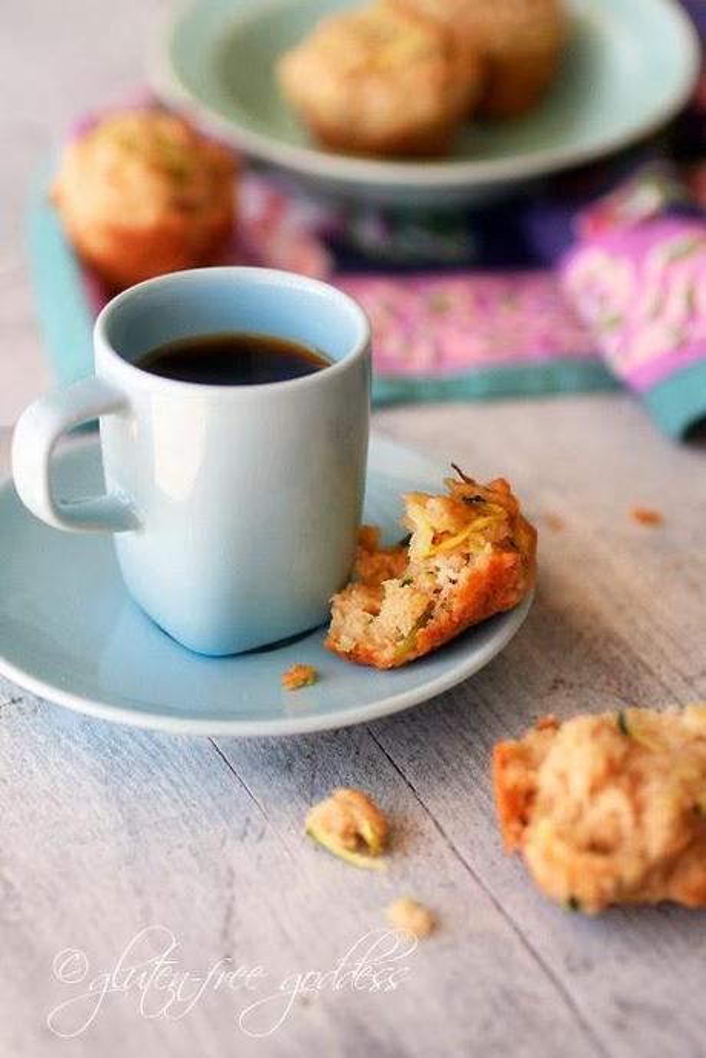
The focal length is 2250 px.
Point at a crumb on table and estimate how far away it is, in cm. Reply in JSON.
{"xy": [350, 827], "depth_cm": 44.5}
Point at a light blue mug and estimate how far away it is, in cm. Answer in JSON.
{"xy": [218, 459], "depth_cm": 44.7}
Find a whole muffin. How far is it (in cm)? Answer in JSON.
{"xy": [145, 197], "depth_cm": 62.2}
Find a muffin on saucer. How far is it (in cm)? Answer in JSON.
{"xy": [435, 574], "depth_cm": 47.1}
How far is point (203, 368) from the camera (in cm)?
47.7
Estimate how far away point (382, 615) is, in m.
0.471
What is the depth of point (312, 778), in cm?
46.0
